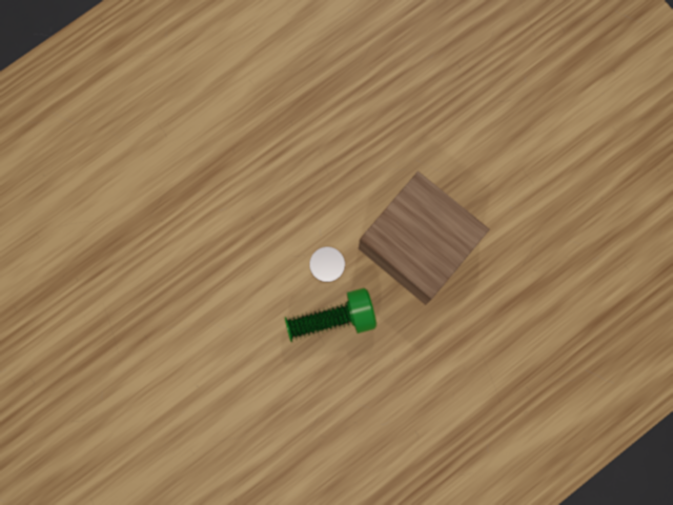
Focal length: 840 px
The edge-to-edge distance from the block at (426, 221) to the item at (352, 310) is 0.016 metres.
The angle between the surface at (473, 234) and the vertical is 90°.
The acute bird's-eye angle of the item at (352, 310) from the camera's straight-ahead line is 75°.
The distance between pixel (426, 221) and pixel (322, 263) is 0.070 metres.
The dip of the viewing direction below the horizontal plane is 80°.
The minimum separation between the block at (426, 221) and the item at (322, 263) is 0.010 metres.
